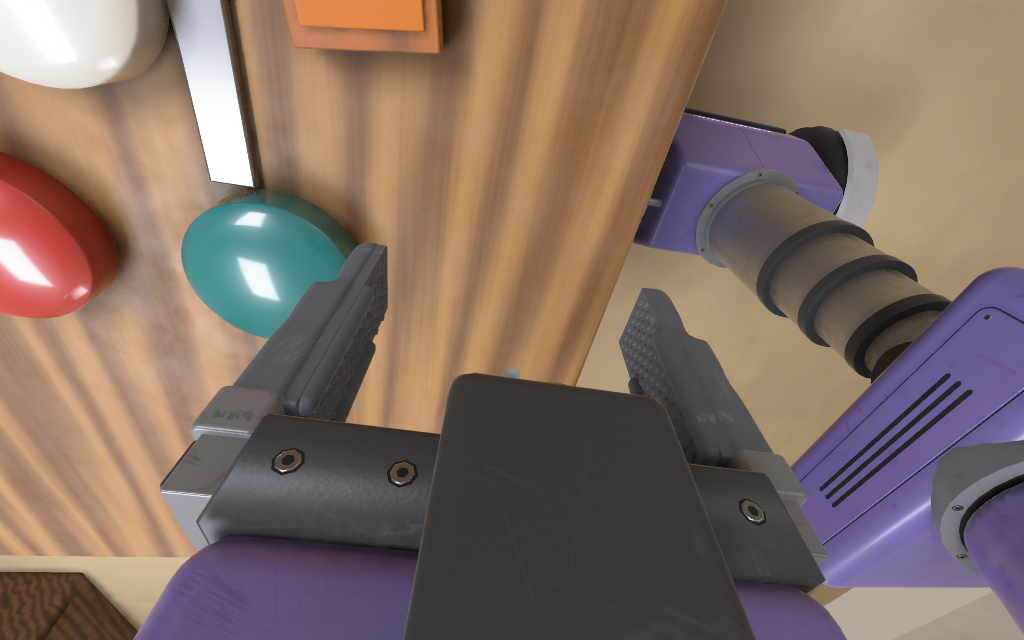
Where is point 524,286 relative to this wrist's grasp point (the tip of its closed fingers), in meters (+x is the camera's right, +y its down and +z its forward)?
(0.011, -0.020, 0.197)

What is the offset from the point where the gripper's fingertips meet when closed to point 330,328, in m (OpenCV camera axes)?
(-0.047, 0.011, -0.053)

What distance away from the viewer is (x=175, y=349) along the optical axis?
369mm

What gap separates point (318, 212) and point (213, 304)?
4.13 inches

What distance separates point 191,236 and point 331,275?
0.09 m

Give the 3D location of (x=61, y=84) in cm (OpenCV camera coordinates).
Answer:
(-24.6, -12.9, 22.2)

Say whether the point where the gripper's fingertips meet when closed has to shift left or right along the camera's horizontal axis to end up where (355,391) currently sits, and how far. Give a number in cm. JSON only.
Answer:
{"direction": "left", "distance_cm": 4.6}

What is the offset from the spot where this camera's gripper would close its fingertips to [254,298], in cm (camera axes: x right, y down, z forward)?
(-19.0, -0.7, 14.2)

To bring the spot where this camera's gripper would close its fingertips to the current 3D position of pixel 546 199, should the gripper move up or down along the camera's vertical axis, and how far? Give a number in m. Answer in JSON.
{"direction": "up", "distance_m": 0.083}

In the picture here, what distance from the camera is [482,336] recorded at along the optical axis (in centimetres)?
38.5

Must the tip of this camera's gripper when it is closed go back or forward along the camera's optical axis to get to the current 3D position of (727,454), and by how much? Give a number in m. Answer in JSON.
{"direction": "back", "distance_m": 0.063}

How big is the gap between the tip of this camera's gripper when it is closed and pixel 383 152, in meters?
0.19

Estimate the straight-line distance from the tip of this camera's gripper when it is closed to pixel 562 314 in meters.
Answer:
0.22

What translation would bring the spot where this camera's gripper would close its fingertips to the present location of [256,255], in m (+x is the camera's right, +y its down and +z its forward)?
(-0.176, -0.036, 0.122)

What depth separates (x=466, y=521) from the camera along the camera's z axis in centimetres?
3.9

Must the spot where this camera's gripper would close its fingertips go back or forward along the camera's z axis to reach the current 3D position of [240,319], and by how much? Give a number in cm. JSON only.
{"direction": "forward", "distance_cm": 15.2}

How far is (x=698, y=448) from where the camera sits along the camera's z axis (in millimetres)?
99

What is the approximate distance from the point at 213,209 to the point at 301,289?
0.07 metres

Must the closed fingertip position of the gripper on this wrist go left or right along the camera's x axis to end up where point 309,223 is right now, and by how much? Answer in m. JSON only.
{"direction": "left", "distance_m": 0.139}

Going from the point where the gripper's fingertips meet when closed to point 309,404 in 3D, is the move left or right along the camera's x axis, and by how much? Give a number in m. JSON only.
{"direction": "left", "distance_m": 0.044}
